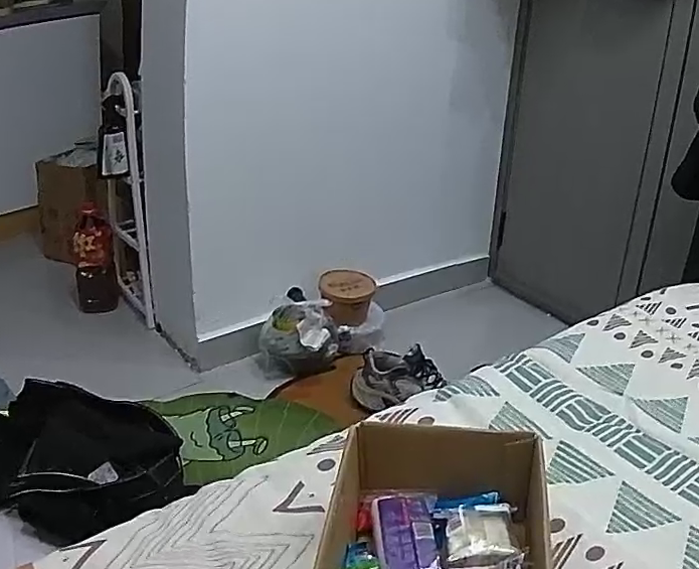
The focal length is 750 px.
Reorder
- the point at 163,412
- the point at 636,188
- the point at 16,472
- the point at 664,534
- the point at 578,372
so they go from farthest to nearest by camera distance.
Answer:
1. the point at 636,188
2. the point at 163,412
3. the point at 16,472
4. the point at 578,372
5. the point at 664,534

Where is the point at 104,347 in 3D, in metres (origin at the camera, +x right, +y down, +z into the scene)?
(-0.625, 0.139, 1.832)

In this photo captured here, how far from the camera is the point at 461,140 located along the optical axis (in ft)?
6.457

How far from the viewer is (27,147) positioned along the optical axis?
2.471 meters

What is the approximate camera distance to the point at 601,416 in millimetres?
773

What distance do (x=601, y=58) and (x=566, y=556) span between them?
1.463 m

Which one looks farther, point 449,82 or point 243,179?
point 449,82

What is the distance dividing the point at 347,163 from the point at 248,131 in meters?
0.285

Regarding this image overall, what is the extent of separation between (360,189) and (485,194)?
437mm

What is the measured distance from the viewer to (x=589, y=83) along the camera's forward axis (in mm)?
1782

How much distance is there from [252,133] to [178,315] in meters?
0.464

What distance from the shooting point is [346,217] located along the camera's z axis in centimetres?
185.3

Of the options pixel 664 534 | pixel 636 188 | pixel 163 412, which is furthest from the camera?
pixel 636 188

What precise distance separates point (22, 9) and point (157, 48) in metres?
1.259

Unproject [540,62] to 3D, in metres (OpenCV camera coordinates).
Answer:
(0.481, -0.601, 1.896)

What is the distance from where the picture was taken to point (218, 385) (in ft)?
5.509

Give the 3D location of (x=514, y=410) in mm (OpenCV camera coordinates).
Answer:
(177, 134, 785)

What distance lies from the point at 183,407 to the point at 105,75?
1593 millimetres

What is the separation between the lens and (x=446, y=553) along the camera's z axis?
538mm

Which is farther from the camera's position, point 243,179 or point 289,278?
point 289,278

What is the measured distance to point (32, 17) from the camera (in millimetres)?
2328

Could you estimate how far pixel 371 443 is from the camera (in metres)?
0.615

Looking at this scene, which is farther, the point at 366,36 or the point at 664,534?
the point at 366,36
